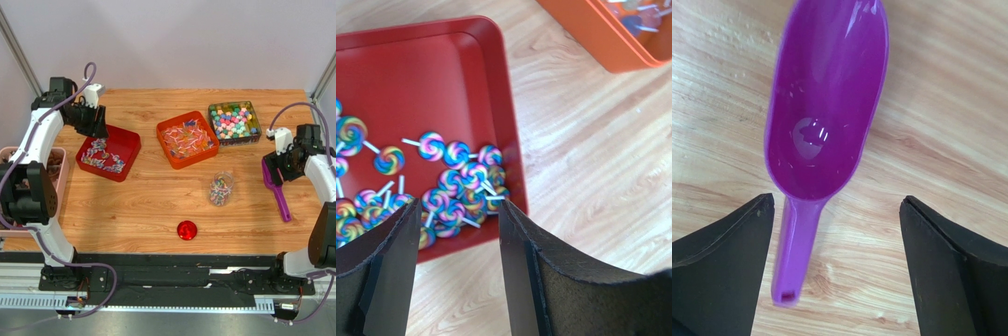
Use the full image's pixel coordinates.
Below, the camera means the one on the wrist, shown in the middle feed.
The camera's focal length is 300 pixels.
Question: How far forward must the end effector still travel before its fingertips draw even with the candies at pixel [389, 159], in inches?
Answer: Around 4.3 inches

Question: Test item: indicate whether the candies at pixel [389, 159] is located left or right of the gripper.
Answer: Left

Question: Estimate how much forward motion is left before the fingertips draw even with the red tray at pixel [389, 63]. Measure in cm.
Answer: Around 16.8 centimeters

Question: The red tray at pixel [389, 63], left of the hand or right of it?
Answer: Left

